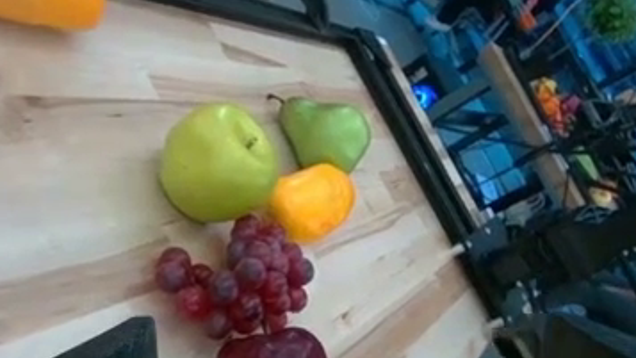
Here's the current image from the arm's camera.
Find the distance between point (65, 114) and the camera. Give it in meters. 0.345 metres.
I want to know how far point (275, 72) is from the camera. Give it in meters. 0.598 metres.
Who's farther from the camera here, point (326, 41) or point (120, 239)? Point (326, 41).
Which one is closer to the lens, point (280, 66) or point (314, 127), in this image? Point (314, 127).
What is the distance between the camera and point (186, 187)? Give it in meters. 0.365 metres.
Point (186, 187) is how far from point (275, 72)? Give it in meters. 0.263 metres.
